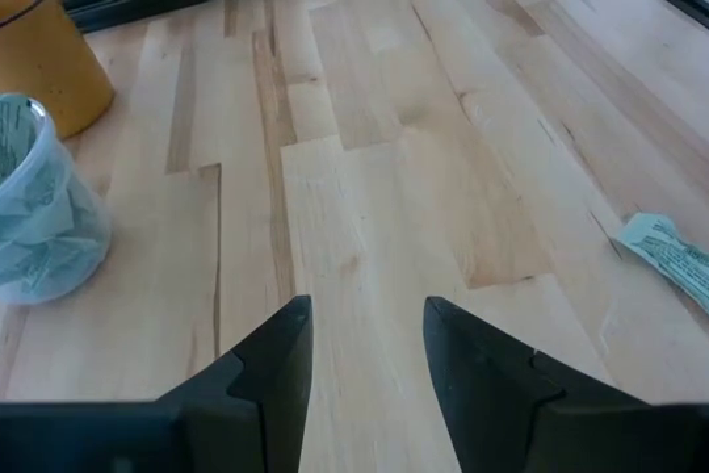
sideways move to the orange mug located at (19,51) (cm) = left: 23.4
camera range to the orange mug located at (19,51) (cm) = 30.0
the orange mug located at (19,51) height off gripper centerline, wrist view (cm) = up: 8.0
